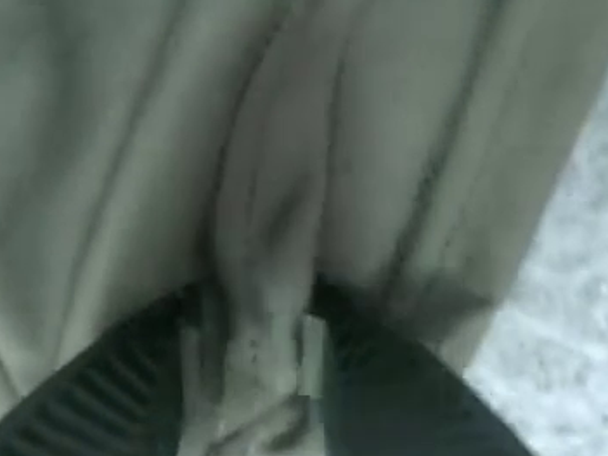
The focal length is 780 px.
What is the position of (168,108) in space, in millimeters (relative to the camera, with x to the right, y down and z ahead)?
(-20, -17, 111)

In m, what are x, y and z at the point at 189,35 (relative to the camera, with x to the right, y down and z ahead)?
(-0.016, -0.027, 0.107)

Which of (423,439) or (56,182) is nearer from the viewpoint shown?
(423,439)

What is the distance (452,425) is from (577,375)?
0.155 ft

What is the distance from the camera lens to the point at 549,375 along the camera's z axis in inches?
5.39

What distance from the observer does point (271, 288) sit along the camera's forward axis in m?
0.123

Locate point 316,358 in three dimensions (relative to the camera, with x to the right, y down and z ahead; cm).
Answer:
(0.2, 2.0, 12.1)

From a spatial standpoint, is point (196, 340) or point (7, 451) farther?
point (196, 340)

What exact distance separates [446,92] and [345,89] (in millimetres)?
14

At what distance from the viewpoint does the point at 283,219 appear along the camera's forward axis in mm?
120

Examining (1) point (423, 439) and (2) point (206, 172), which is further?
(2) point (206, 172)

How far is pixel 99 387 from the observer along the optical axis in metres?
0.104

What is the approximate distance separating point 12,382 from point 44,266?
22mm

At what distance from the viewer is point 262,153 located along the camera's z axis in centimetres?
11.7

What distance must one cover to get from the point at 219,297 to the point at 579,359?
6.1 cm

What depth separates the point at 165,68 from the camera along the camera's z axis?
4.31 inches

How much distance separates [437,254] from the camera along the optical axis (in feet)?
0.397

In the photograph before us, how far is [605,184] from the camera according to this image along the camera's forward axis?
123mm

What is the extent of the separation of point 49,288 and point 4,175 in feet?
0.067

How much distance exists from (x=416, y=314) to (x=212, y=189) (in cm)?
3.8

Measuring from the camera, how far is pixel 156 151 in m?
0.114
